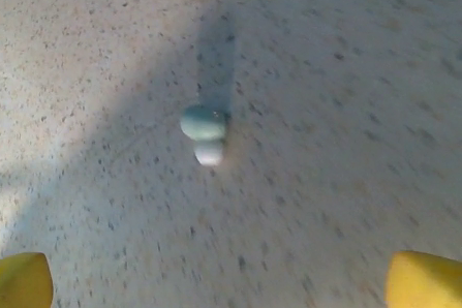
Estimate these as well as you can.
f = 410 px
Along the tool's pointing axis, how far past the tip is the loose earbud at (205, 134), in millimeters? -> Still 80 mm.
